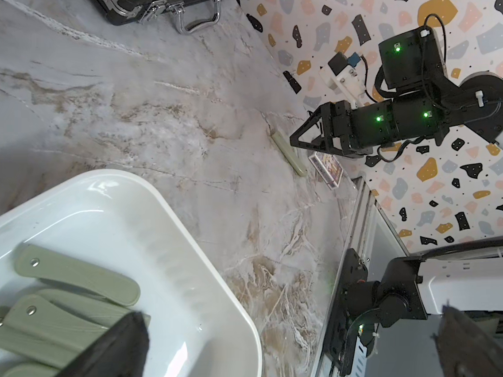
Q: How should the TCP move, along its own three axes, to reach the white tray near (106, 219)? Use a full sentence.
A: Measured from the fingertips in the end effector's frame, the white tray near (106, 219) lies 179 millimeters to the left, 93 millimeters down and 169 millimeters forward.
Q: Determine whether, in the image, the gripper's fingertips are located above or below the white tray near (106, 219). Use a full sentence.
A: The gripper's fingertips appear below the white tray near (106, 219) in the image.
